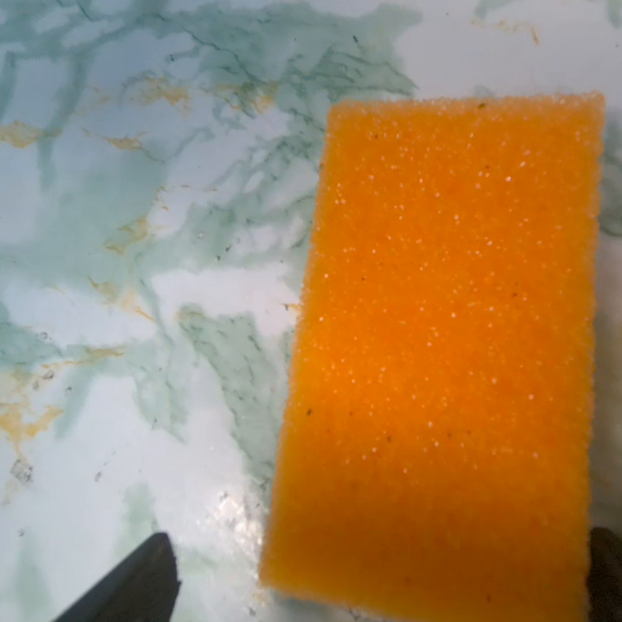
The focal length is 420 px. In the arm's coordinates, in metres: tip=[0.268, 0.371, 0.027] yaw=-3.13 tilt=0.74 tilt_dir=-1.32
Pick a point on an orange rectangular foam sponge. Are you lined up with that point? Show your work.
Orange rectangular foam sponge: at (429, 516)
Going straight down, the gripper lands at: (365, 557)
Gap right in the image ~ 0.015 m
Gap up in the image ~ 0.009 m
Image right, in the arm's axes = (cos(yaw), sin(yaw)) = (cos(-3.13), sin(-3.13)) = (-1.000, -0.012)
Image up, in the arm's axes = (-sin(yaw), cos(yaw)) = (0.012, -1.000)
Move = gap right * image right + gap up * image up = 0.015 * (-1.000, -0.012) + 0.009 * (0.012, -1.000) = (-0.015, -0.009) m
Target = tip + move = (0.268, 0.371) + (-0.015, -0.009) = (0.253, 0.362) m
Length of the move = sqrt((-0.015)**2 + (-0.009)**2) = 0.017 m
Lined up (within 0.02 m)? 0.017 < 0.02, so yes
